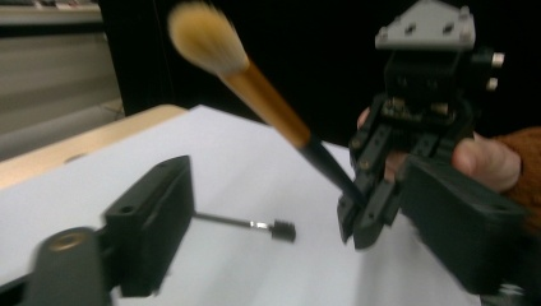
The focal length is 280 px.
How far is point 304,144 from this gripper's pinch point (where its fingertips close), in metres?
0.029

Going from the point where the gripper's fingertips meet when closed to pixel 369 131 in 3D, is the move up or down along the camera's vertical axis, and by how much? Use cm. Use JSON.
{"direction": "up", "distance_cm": 2.4}

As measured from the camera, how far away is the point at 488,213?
0.062 metres

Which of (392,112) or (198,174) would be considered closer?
(392,112)

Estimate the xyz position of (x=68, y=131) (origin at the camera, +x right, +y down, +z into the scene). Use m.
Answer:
(-1.159, -0.121, 1.570)

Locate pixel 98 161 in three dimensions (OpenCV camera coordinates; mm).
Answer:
(-240, 11, 383)

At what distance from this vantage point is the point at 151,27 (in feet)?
3.975

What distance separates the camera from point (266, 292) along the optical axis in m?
0.240

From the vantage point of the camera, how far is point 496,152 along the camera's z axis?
0.215 metres

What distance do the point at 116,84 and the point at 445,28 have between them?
1804 mm

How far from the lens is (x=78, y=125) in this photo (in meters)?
1.627

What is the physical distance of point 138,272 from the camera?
6.4 centimetres

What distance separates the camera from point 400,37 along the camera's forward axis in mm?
186

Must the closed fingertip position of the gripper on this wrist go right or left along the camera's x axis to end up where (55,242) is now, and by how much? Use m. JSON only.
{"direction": "left", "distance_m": 0.055}

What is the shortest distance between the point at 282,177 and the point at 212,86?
99.1 centimetres

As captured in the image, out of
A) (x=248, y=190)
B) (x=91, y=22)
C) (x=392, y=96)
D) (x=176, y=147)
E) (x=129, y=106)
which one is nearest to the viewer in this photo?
(x=392, y=96)

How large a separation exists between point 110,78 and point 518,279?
185.9 cm

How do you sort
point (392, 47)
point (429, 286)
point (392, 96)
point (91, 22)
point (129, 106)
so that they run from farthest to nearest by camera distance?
point (129, 106)
point (91, 22)
point (429, 286)
point (392, 96)
point (392, 47)

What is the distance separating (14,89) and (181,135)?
120.5 centimetres

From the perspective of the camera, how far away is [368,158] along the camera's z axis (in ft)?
0.636

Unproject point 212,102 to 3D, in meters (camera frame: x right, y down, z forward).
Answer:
(-0.281, -0.241, 1.325)

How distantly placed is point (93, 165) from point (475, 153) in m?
0.422

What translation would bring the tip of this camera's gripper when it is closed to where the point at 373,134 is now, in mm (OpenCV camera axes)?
(69, -22, 100)

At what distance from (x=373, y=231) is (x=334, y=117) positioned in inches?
36.16

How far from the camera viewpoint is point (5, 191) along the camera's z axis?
12.36 inches

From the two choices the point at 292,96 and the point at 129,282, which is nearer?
the point at 129,282

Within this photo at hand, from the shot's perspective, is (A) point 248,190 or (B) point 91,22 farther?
(B) point 91,22
